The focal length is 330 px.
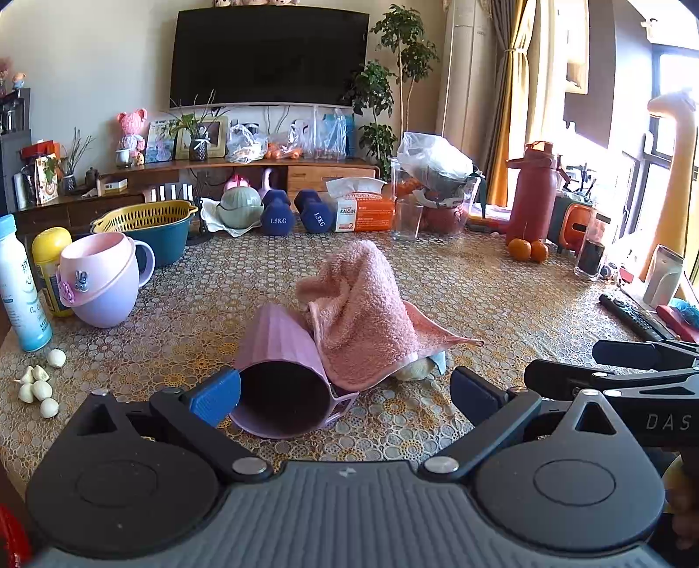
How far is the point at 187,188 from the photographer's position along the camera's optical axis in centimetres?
173.8

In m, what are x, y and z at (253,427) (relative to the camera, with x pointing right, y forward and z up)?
(-0.069, 0.225, -0.102)

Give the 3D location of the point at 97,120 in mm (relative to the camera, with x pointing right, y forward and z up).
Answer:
(-1642, 1470, 1134)

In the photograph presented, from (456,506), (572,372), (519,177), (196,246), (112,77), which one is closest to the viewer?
(456,506)

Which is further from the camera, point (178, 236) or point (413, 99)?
point (413, 99)

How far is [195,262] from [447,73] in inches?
72.88

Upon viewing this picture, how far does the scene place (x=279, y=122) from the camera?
71.76 inches

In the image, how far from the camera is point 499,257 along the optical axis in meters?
0.63

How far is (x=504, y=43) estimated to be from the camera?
1284 millimetres

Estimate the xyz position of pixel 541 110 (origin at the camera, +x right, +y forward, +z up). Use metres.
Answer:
(1.119, 1.416, 1.036)

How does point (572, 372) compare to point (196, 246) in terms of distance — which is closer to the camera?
point (572, 372)

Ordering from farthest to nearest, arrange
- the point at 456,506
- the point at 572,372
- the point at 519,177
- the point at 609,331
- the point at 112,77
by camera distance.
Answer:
the point at 112,77 → the point at 519,177 → the point at 609,331 → the point at 572,372 → the point at 456,506

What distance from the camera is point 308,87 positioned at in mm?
1674

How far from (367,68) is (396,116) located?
1.166 ft

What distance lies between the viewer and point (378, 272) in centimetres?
29.3

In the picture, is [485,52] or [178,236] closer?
[178,236]

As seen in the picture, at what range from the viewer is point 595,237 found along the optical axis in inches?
21.40

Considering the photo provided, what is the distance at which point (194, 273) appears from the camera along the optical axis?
0.45m

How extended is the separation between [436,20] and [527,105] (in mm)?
788

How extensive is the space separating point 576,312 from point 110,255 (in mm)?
649

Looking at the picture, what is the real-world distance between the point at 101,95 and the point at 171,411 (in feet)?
7.98

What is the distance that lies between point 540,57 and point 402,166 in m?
1.53

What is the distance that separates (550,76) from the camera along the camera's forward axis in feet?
4.25
